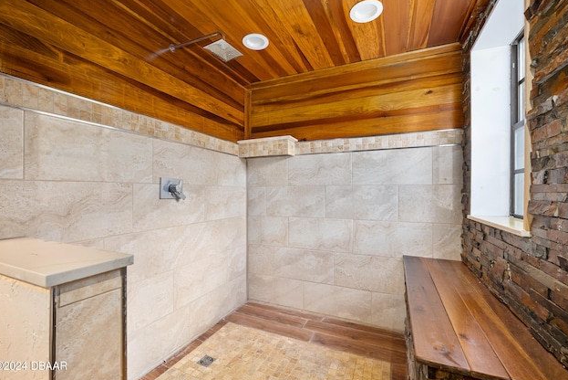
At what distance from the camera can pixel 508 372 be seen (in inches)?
31.6

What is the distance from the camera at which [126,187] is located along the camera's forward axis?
5.05 ft

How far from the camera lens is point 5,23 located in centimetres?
109

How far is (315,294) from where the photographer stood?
235 cm

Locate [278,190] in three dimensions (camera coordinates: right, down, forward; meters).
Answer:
(-0.06, 0.00, 2.52)

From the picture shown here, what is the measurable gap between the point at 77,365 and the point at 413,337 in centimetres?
114

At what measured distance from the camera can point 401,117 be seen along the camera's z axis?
6.78 feet

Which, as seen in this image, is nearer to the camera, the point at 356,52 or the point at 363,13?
the point at 363,13

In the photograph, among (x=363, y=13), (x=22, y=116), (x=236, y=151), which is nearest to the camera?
(x=22, y=116)

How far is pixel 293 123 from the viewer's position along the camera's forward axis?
97.6 inches

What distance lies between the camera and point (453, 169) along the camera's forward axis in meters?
1.92

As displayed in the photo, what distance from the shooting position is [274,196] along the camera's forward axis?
2534 millimetres

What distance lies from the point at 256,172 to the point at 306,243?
91cm

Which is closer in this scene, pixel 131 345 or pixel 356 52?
pixel 131 345

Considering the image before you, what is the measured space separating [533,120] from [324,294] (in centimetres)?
195

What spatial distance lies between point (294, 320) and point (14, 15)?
2663 mm

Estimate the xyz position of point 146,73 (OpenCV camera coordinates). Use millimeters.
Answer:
(-940, -795, 1668)

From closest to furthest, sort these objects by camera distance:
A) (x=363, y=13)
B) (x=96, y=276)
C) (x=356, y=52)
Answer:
(x=96, y=276) < (x=363, y=13) < (x=356, y=52)

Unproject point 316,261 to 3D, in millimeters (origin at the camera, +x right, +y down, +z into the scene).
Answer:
(316, 686, 2346)

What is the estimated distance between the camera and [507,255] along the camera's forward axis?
1.23 m

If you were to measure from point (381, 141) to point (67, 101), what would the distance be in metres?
2.16

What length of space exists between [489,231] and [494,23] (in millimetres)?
1223

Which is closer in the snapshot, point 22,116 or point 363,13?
point 22,116
